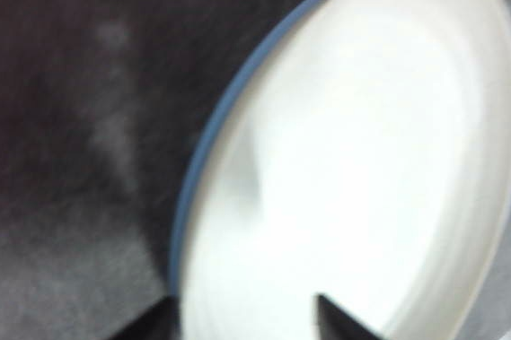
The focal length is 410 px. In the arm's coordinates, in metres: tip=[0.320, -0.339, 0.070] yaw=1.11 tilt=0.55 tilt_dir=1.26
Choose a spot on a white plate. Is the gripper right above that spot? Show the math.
White plate: pixel (353, 174)
Where the gripper would land: (210, 274)
Gap right in the image ≈ 0.071 m
Gap up in the image ≈ 0.028 m
Image right, in the arm's axes = (cos(yaw), sin(yaw)) = (cos(1.11), sin(1.11)) = (0.445, 0.896)
Image up, in the arm's axes = (-sin(yaw), cos(yaw)) = (-0.896, 0.445)
Move = gap right × image right + gap up × image up = 0.071 × (0.445, 0.896) + 0.028 × (-0.896, 0.445) = (0.007, 0.076) m
New position = tip + move = (0.320, -0.339) + (0.007, 0.076) = (0.327, -0.263) m
Length of the move = √(0.007² + 0.076²) = 0.076 m
Lined up (within 0.02 m)? 0.076 ≥ 0.02, so no
